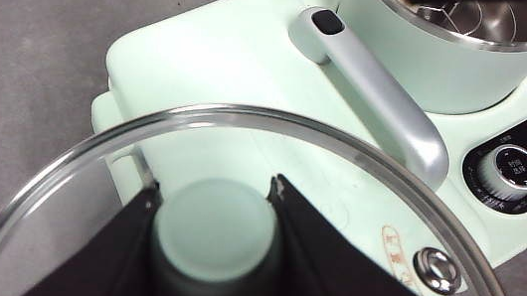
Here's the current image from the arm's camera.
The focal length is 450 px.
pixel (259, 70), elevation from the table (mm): 90
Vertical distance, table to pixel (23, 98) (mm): 0
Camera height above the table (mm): 355
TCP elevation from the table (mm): 236
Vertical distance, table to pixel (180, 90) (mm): 89
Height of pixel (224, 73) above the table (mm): 89
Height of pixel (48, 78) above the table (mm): 0
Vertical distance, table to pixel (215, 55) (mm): 89
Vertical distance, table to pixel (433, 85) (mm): 88
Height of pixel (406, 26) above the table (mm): 131
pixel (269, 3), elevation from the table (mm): 90
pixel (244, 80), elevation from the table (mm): 90
